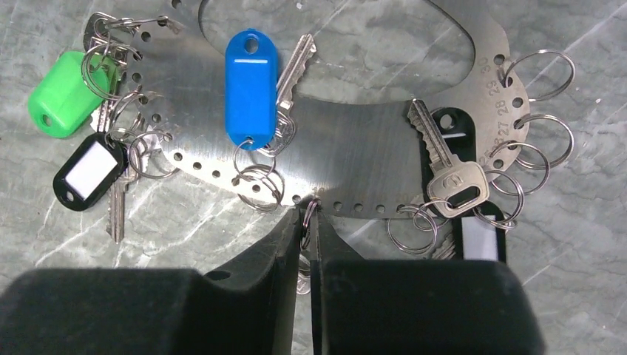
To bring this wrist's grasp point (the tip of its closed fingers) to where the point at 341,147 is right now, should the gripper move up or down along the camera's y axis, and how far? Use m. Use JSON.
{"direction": "up", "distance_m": 0.031}

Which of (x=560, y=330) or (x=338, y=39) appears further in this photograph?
(x=560, y=330)

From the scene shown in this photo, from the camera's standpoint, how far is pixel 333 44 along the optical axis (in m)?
0.134

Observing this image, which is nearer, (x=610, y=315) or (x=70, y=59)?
(x=70, y=59)

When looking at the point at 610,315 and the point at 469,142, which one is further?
the point at 610,315

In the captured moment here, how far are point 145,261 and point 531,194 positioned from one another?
0.629 ft

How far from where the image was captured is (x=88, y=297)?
0.105 ft

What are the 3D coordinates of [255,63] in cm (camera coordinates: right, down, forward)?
(-2.5, -4.5, 12.7)

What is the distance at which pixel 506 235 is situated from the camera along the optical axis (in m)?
0.150

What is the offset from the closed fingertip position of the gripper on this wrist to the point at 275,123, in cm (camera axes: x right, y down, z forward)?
(-1.3, -4.1, -1.3)

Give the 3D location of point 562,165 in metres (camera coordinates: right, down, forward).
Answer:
(0.107, -0.005, 0.140)

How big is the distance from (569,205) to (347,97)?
0.112 metres

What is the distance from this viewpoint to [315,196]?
0.487ft

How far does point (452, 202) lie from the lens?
139mm

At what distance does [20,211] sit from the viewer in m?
0.164

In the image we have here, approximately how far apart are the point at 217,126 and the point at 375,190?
0.077 metres

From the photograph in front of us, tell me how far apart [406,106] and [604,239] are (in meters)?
0.113

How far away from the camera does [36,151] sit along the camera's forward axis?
0.155 m

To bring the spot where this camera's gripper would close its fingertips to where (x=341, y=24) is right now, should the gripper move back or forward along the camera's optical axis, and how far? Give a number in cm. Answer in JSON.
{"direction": "back", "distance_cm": 1.8}

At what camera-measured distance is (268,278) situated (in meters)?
0.068

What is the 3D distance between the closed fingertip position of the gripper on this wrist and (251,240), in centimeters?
3.3

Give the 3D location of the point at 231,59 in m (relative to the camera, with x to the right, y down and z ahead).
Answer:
(-0.035, -0.047, 0.128)

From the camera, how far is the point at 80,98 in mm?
140

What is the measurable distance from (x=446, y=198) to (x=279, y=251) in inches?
3.22
